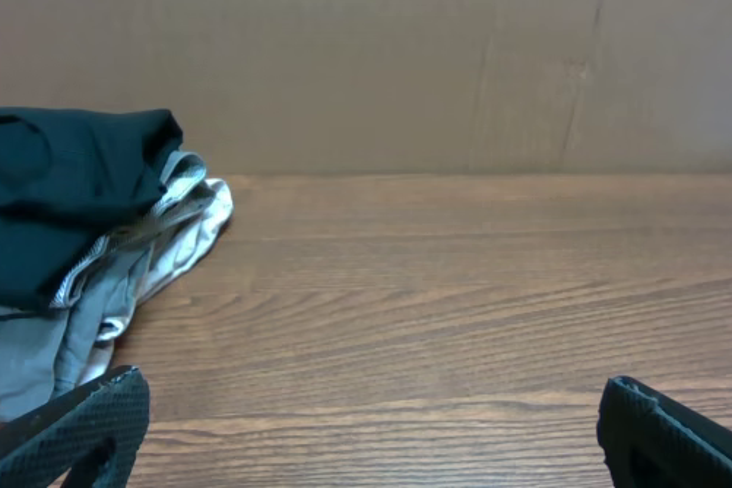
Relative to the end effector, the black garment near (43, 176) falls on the left.
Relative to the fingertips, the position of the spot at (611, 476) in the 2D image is lower.
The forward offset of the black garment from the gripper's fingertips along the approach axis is 20 centimetres.
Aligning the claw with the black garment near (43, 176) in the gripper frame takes 20 centimetres left and 3 centimetres down.
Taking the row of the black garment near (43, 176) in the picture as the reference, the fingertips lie below it.
